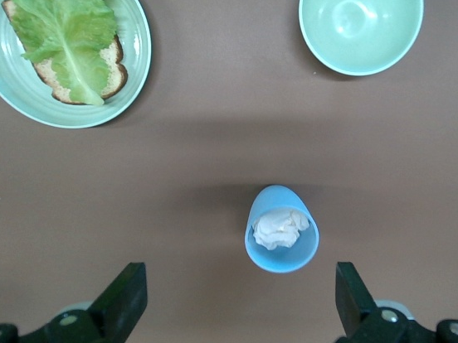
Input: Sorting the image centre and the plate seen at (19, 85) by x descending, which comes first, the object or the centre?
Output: the centre
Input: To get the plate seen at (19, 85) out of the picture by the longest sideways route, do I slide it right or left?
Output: right
